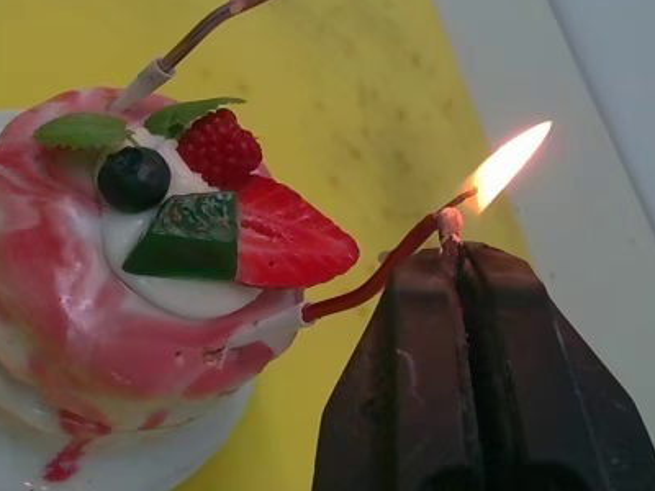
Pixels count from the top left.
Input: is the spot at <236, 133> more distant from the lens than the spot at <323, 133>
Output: No
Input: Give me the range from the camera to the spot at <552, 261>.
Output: Roughly 0.438 m
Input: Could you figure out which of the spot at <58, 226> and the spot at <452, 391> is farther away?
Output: The spot at <58, 226>
